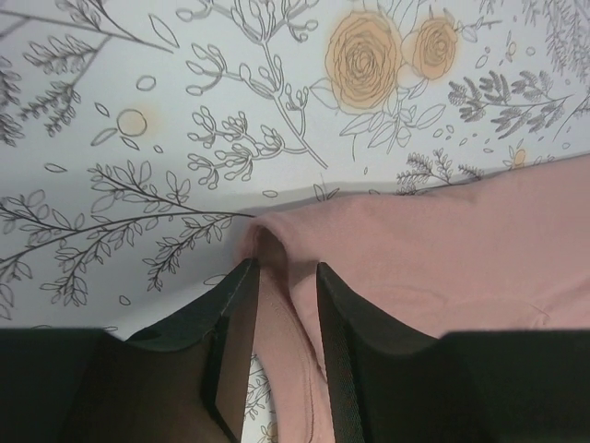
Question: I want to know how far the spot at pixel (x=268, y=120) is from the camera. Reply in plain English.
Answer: Maybe 141 mm.

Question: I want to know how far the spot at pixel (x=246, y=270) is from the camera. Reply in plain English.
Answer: Maybe 127 mm.

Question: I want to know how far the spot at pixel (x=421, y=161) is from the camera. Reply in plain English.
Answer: Maybe 187 mm.

